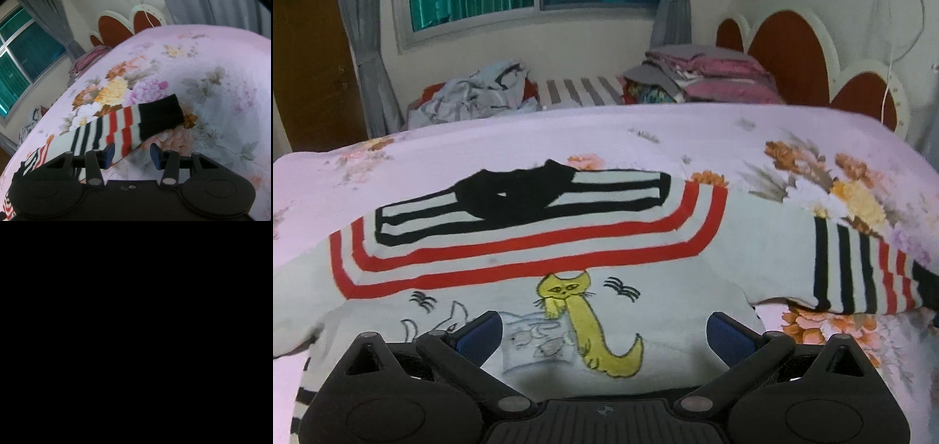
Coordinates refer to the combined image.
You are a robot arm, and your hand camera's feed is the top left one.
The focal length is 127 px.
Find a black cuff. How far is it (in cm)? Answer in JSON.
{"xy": [159, 115], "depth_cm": 20.9}
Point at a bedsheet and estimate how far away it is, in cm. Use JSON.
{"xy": [220, 68], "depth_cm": 21.3}
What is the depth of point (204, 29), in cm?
36.6
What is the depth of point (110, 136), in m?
0.230
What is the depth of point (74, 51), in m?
1.558
